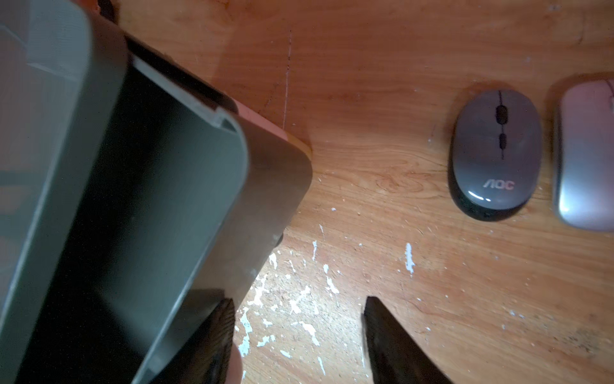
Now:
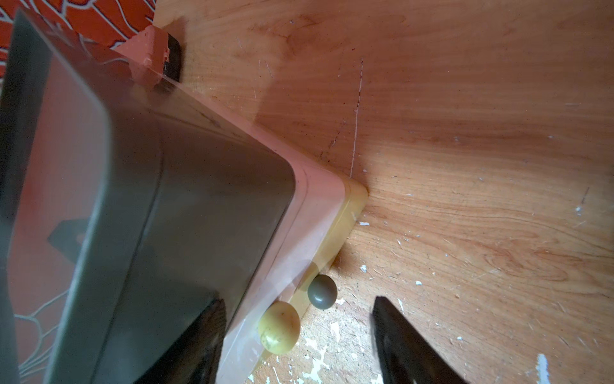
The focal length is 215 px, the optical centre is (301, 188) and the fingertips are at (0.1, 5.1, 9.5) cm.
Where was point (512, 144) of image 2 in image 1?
[393, 97]
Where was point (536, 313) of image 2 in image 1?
[405, 216]
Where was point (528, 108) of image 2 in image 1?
[403, 70]
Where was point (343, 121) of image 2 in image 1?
[276, 82]
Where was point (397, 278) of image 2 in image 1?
[318, 208]
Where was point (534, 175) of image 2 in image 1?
[406, 119]
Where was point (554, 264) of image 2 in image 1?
[415, 180]
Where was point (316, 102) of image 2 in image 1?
[253, 66]
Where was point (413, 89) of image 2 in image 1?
[328, 55]
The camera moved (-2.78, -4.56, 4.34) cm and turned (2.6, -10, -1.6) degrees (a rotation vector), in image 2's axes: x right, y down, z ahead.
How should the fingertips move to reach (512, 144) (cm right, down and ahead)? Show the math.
Same point in image 1: (393, 97)
Lens distortion: small
Without the rotation = (393, 97) rotated by (-2.6, 10, 1.6) degrees = (442, 103)
Disparity in x = 442 - 512 = -70 px
Pixels from centre = 442 - 301 = 141 px
Depth = (focal length · move right - pixels from centre · move ahead) / disparity = (215 · (-2.78) - 141 · 4.34) / (-70) = (-597.7 - 611.94) / (-70) = -1209.64 / (-70) = 17.3 cm
Right of the camera ≈ 17.1 cm
Down from the camera ≈ -3.2 cm
From the fingertips = (right, down, depth) - fingertips = (17.1, -3.2, 17.3) - (0.1, 5.1, 9.5) = (17.0, -8.3, 7.8) cm
Is that point where the fingertips would close? no
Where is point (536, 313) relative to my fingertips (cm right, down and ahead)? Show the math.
Same point in image 1: (405, 216)
Lens distortion: small
Without the rotation = (405, 216) rotated by (-2.6, 10, 1.6) degrees = (456, 233)
Disparity in x = 456 - 536 = -80 px
Pixels from centre = 456 - 301 = 155 px
Depth = (focal length · move right - pixels from centre · move ahead) / disparity = (215 · (-2.78) - 155 · 4.34) / (-80) = (-597.7 - 672.7) / (-80) = -1270.4 / (-80) = 15.9 cm
Right of the camera ≈ 17.5 cm
Down from the camera ≈ 8.7 cm
From the fingertips = (right, down, depth) - fingertips = (17.5, 8.7, 15.9) - (0.1, 5.1, 9.5) = (17.4, 3.6, 6.4) cm
Is that point where the fingertips would close? no
